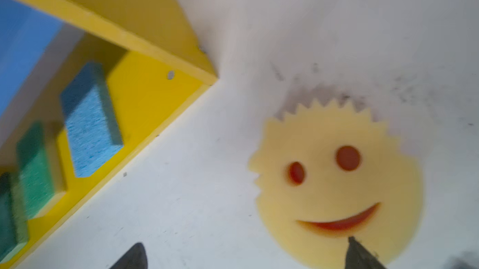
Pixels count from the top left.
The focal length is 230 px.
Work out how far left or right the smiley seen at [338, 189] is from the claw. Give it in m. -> Right: 0.056 m
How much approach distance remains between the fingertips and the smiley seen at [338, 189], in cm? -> 4.8 cm
